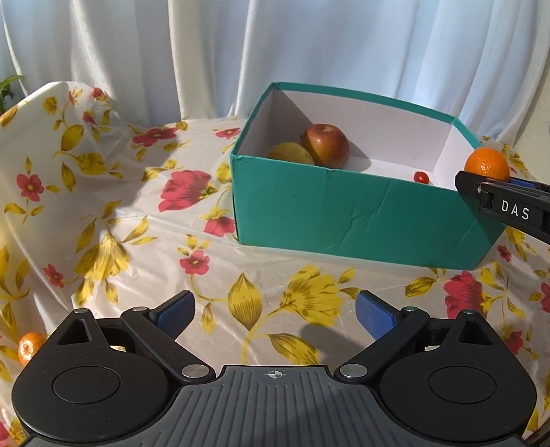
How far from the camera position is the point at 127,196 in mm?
328

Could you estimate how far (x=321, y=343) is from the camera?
0.21m

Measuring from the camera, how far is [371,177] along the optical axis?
0.19 meters

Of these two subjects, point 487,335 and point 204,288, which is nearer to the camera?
point 487,335

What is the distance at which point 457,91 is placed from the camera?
1.404 ft

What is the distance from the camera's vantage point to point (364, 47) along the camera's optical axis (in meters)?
0.40

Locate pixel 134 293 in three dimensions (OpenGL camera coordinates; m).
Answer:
(-0.140, -0.069, -0.235)

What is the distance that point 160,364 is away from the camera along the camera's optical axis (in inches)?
2.50

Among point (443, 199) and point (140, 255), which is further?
point (140, 255)

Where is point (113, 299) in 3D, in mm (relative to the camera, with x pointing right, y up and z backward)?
(-163, -76, -228)

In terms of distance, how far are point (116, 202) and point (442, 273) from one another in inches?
16.30

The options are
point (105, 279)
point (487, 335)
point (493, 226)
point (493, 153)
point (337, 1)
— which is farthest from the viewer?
point (337, 1)

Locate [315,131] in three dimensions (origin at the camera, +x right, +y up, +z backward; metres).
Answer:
(0.054, 0.125, -0.346)

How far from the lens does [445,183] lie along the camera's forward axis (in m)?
0.36

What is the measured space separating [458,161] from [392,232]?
0.21 m

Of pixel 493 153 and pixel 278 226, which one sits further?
pixel 278 226

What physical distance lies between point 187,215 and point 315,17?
0.38 m

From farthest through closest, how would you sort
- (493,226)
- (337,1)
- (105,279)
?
1. (337,1)
2. (105,279)
3. (493,226)

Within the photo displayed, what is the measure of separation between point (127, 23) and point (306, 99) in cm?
36.0

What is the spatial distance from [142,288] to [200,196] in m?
0.14

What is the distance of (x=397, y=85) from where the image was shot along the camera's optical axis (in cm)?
44.7

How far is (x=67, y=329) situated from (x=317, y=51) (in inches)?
19.68

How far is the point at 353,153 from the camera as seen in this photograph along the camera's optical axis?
404 mm
